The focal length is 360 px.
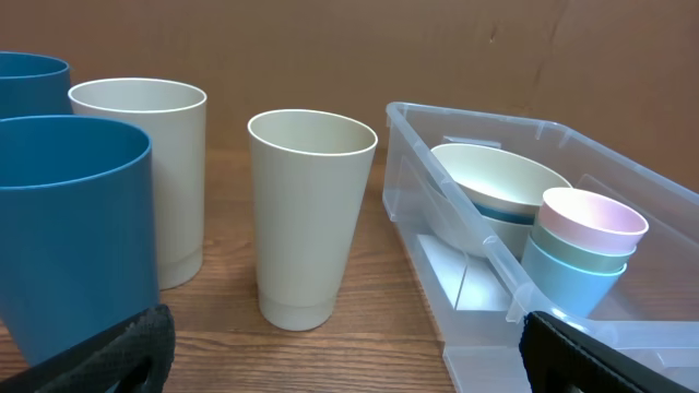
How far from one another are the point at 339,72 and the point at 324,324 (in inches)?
15.41

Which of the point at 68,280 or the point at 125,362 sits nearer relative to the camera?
the point at 125,362

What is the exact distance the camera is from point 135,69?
1.716 ft

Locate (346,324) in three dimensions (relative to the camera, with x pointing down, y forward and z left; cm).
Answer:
(11.2, 31.3, 0.4)

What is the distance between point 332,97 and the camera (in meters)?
0.573

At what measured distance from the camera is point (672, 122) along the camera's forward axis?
65.2 cm

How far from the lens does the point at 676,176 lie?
716 millimetres

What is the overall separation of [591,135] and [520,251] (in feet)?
1.360

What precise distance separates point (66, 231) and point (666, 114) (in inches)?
34.35

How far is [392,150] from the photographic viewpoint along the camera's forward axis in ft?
1.486

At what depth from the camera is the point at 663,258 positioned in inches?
14.37

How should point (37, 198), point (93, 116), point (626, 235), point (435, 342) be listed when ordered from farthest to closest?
point (435, 342) → point (626, 235) → point (93, 116) → point (37, 198)

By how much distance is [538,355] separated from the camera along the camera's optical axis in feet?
0.287

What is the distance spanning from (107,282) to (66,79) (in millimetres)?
233

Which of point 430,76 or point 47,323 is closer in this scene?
point 47,323

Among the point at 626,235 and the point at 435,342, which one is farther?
the point at 435,342

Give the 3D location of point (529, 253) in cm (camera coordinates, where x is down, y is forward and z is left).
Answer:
(5.0, 31.6, -16.0)

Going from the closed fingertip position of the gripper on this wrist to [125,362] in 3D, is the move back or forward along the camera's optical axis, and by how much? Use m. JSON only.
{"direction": "back", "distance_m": 0.021}

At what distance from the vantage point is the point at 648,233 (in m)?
0.380

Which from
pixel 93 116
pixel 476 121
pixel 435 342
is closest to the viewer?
pixel 93 116

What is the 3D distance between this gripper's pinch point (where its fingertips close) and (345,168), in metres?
0.136

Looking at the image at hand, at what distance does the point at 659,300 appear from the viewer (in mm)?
372

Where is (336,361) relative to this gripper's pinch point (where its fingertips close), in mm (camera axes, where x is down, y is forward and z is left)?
(96, 184, 10)

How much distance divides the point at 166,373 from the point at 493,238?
18.8cm

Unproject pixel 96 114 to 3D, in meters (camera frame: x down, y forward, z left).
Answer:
(-0.056, 0.237, 0.172)

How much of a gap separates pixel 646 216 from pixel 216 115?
1.935 feet

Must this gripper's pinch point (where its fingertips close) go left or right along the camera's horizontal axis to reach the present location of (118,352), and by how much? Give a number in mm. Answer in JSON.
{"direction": "left", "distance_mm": 47}
